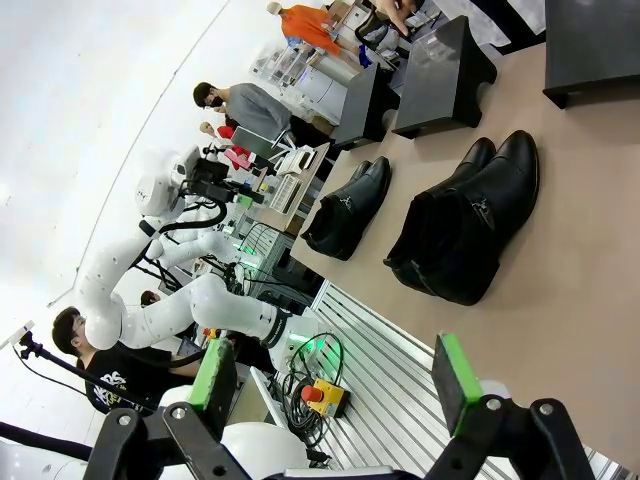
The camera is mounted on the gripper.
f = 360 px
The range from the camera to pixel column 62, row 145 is 13.9 ft.
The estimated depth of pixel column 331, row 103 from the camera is 15.5 ft.
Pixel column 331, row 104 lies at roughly 15.6 ft from the camera.
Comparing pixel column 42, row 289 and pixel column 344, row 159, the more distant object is pixel column 42, row 289.
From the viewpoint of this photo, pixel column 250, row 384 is 4.0 ft away.
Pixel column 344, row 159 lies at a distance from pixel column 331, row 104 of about 12.8 ft.
